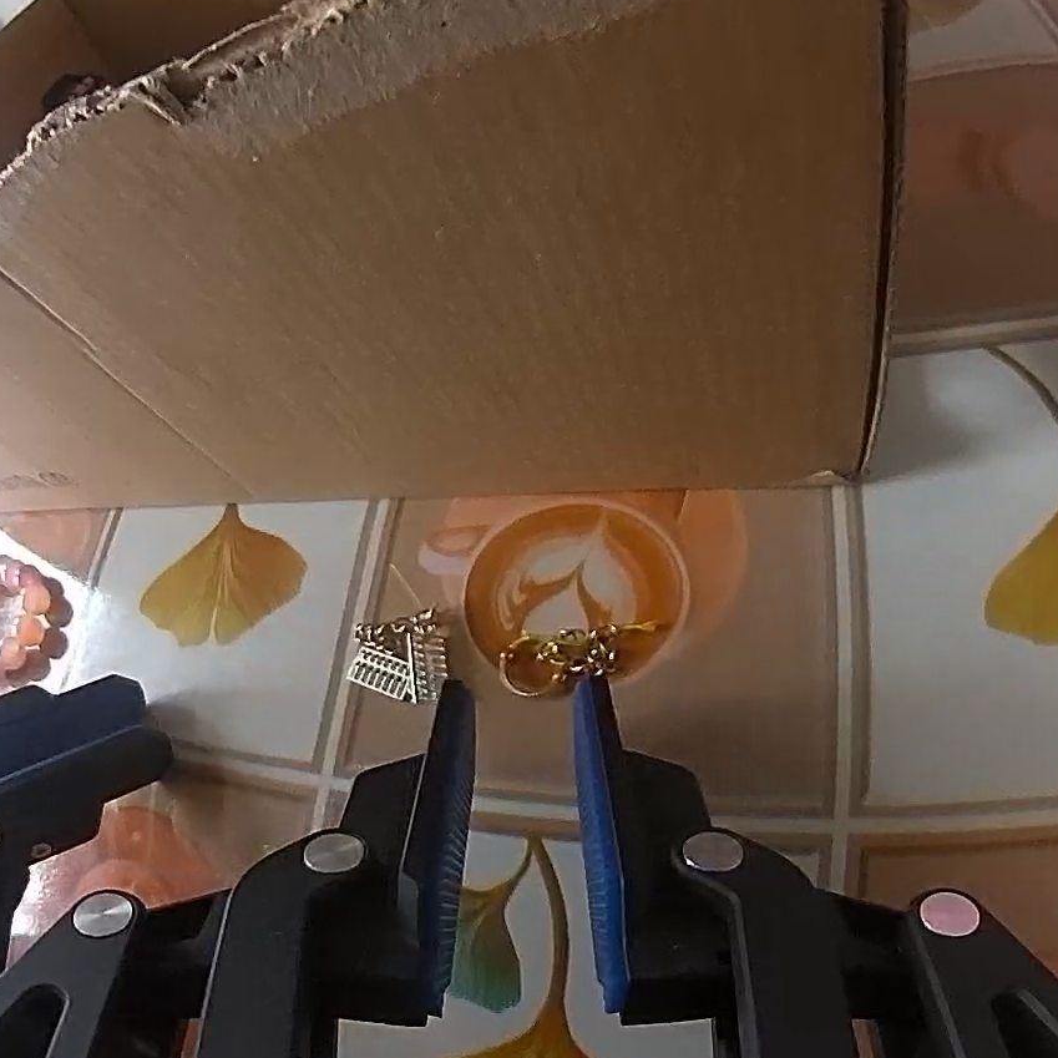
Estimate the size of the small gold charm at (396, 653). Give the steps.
Real span ~ 1.7 cm
Edge pixels: (396, 618), (396, 699)
Span in the image = 699 - 618 = 81 px
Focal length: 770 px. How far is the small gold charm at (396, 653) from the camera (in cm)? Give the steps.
Distance = focal length * real span / span in the image = 770 * 1.7 / 81 = 16.2 cm
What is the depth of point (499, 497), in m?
0.164
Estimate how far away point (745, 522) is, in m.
0.144
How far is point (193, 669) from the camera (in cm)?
17.0
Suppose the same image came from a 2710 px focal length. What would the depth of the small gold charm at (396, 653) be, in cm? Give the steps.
Distance = focal length * real span / span in the image = 2710 * 1.7 / 81 = 56.9 cm
